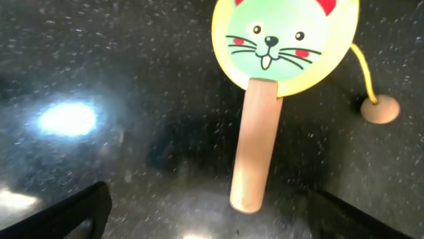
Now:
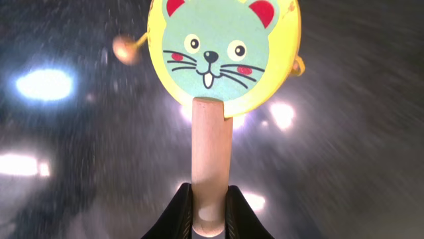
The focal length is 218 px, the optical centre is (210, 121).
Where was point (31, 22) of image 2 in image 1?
[33, 90]
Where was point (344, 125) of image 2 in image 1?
out of view
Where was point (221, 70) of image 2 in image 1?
moved
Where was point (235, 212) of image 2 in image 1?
on the gripper
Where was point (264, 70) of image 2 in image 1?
moved
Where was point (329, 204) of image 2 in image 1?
out of view
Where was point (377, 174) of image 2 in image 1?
out of view
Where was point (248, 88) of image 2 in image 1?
moved
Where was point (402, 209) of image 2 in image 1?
out of view
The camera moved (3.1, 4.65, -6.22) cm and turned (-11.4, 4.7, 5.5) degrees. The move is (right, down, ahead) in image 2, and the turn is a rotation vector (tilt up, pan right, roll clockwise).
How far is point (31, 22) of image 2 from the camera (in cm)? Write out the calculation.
Match in image 1: (33, 90)
Lens distortion: small
Without the rotation = (33, 90) rotated by (11.4, -4.7, -5.5) degrees = (-13, 60)
Disparity in x = -13 − 31 = -44 px
Pixels from centre = -13 − 210 = -223 px
Depth = (focal length × move right − pixels from centre × move ahead) ÷ disparity = (218 × 3.1 − (-223) × (-6.22)) ÷ (-44) = (675.8 − 1387.06) ÷ (-44) = -711.26 ÷ (-44) = 16.2 cm
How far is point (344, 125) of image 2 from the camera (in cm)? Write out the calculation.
Match in image 1: out of view, so can't triangulate
Estimated depth ≈ 18.5 cm
